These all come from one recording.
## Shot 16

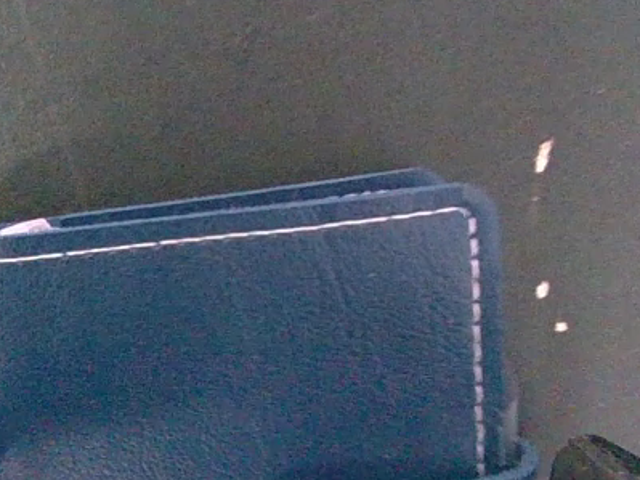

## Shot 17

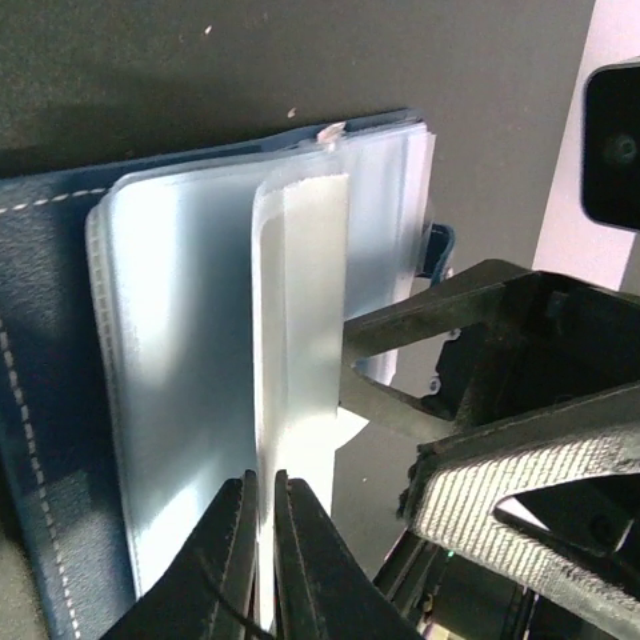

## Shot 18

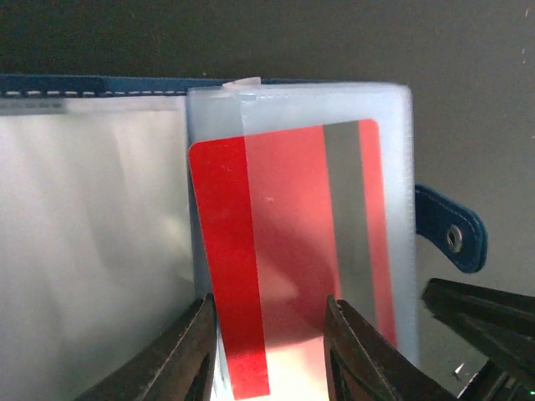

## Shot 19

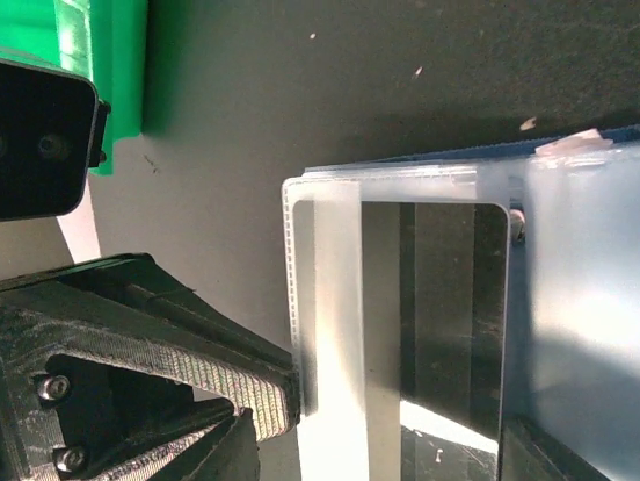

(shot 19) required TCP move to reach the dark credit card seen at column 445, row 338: 1.4 cm to the right, 2.0 cm up, 0.8 cm forward
